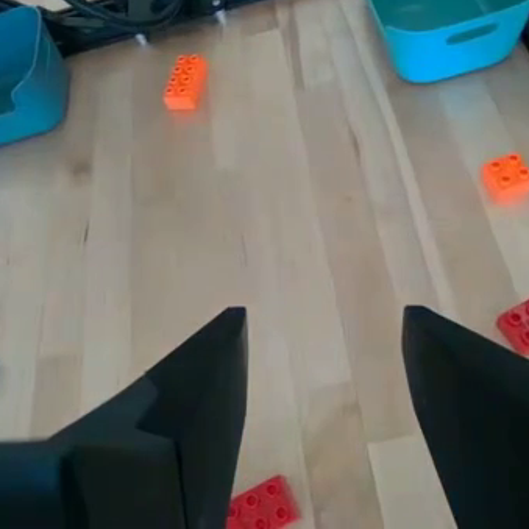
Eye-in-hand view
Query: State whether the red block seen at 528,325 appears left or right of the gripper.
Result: Right
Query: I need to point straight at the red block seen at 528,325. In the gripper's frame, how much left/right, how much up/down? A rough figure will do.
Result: 172 mm right, then 133 mm down
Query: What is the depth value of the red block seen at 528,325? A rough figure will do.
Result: 377 mm
